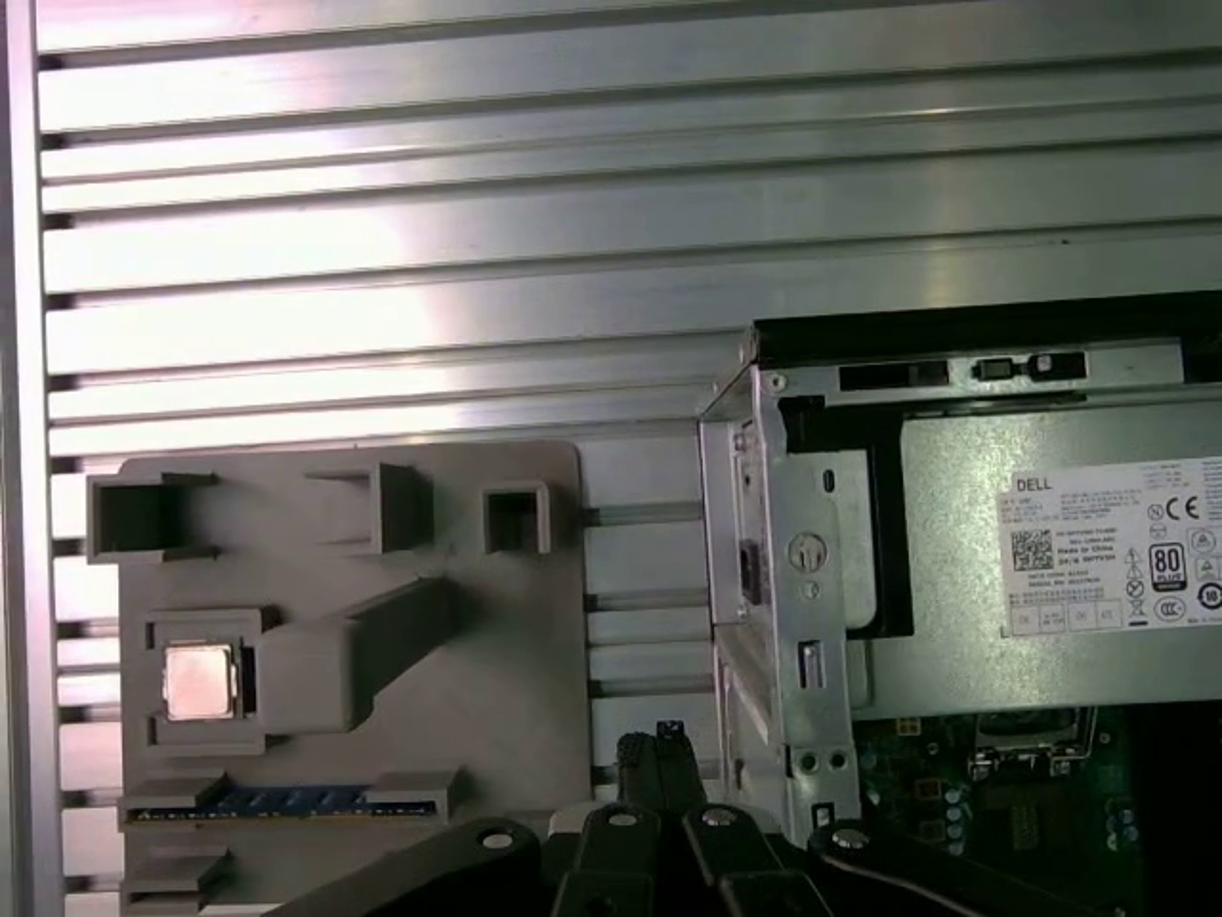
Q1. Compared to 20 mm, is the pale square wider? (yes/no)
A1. Yes.

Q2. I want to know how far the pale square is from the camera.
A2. 337 mm.

